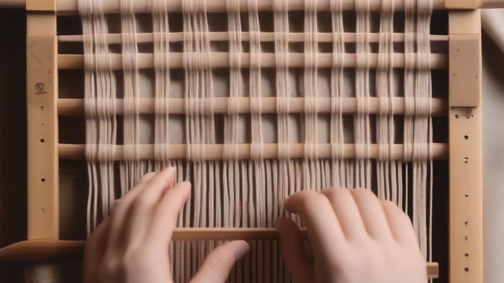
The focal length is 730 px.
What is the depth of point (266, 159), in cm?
62.4
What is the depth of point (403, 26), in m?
0.635
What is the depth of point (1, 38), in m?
0.656
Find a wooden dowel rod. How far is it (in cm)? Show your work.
Location: (246, 36)
Edges: (57, 36), (447, 36)
Span in the image = 447 − 57 = 390 px
Real span ≈ 33.0 cm
Distance from the camera = focal length × real span ÷ span in the image = 730 × 33.0 ÷ 390 = 61.8 cm
